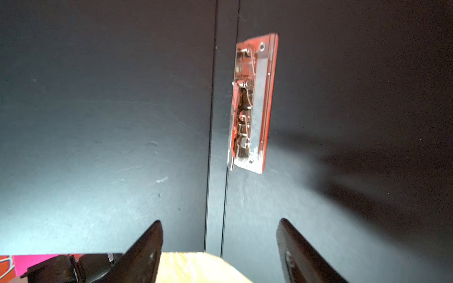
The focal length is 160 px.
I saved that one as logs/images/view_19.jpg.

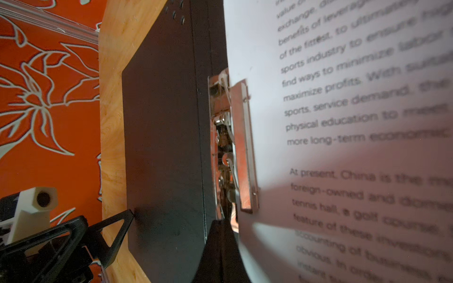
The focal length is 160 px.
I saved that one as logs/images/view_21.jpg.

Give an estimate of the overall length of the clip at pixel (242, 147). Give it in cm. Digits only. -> 7.6
